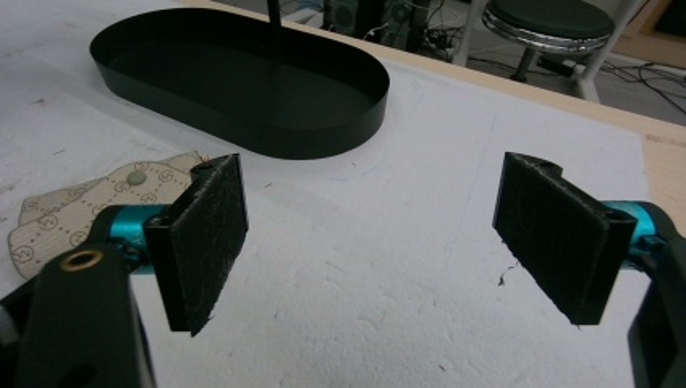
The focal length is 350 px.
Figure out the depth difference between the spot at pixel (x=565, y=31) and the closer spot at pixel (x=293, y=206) 0.592 m
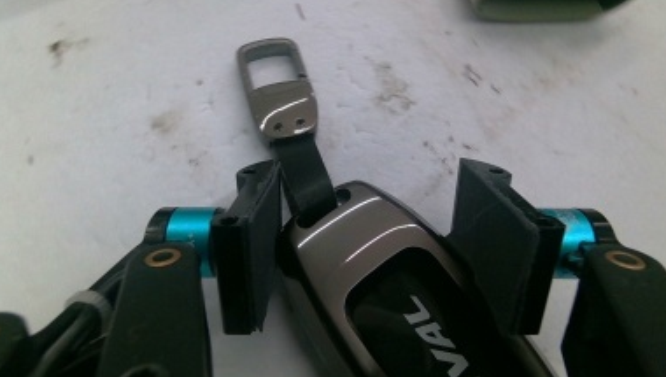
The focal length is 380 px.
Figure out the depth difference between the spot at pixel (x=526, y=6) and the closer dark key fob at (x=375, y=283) 0.062 m
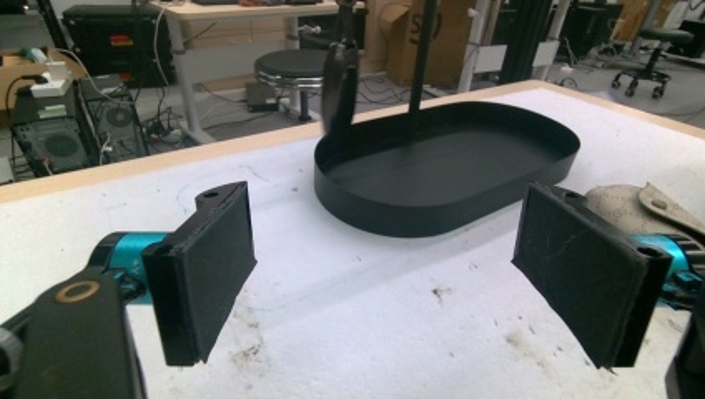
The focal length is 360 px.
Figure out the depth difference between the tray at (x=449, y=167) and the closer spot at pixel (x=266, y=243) 0.106 m
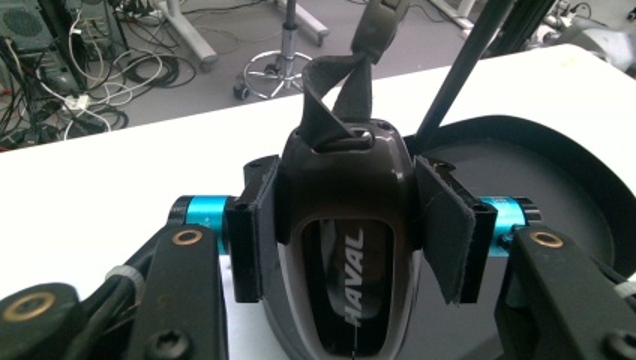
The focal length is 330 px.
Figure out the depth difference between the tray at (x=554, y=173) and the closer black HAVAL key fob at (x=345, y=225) 0.200 m
